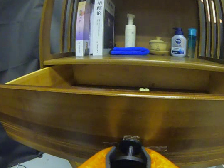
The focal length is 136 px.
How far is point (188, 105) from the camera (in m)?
0.113
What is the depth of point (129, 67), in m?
0.421
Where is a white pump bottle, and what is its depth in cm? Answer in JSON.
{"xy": [130, 32], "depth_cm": 47.8}
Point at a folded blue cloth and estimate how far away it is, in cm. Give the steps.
Location: (130, 51)
Edge pixels: (110, 51), (149, 51)
Size in the image = 149 - 110 = 39 px
Real size ≈ 13.4 cm
Distance from the camera = focal length × real size / size in the image = 136 × 13.4 / 39 = 46.7 cm
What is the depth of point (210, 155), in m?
0.138
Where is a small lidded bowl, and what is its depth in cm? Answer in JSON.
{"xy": [158, 45], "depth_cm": 47.2}
